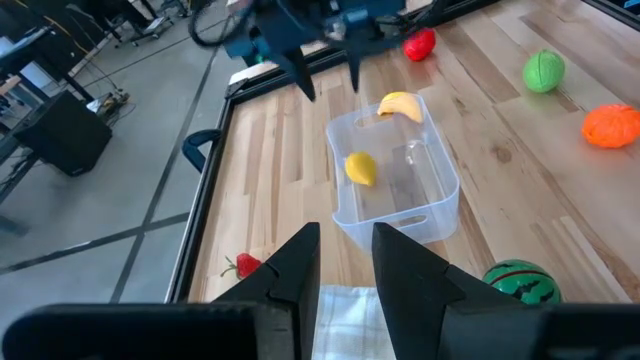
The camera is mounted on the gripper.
If the strawberry @ x=245, y=265 were moved slightly leftward in the frame, would it get farther from the small yellow fruit @ x=361, y=163 in the image? Answer: yes
Which direction, as seen by the camera, would carry the small yellow fruit @ x=361, y=163 away from the strawberry @ x=245, y=265 rather than toward it: left or right? Answer: right
